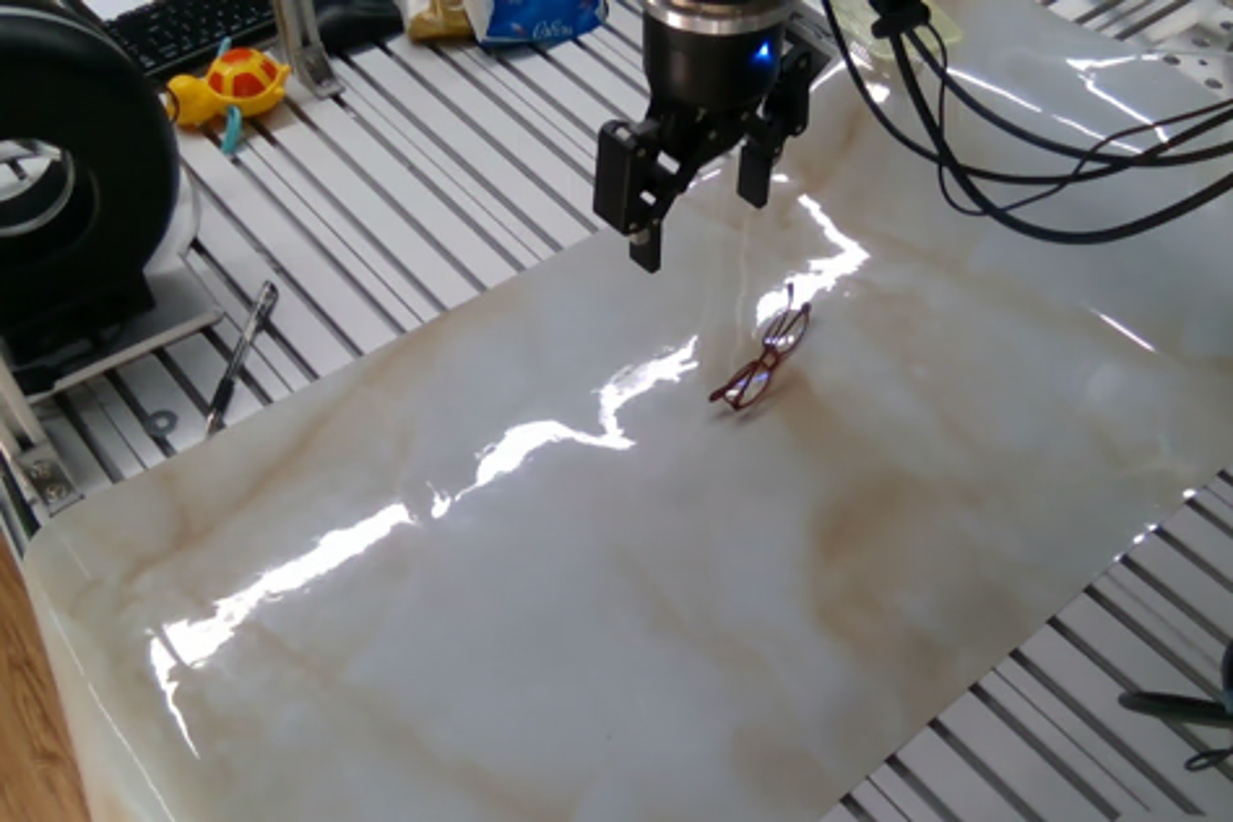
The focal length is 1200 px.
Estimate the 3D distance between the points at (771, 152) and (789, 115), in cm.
2.4
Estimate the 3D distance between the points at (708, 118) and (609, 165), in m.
0.062
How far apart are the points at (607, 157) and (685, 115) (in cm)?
4.8
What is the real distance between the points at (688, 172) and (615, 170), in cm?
4.6
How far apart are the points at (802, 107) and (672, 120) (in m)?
0.110
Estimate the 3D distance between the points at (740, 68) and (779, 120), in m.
0.116
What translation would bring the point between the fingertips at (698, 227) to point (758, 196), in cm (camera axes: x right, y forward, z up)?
3.8, 0.9, 2.2
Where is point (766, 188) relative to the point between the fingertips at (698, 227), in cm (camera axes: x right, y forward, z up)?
4.2, 0.3, 2.5
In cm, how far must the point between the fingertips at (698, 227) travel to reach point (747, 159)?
5.2
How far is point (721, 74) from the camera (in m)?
0.623
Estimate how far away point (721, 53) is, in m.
0.614
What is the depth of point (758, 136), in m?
0.703
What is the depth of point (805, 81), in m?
0.709
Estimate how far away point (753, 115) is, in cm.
68.2
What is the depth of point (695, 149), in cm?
67.0
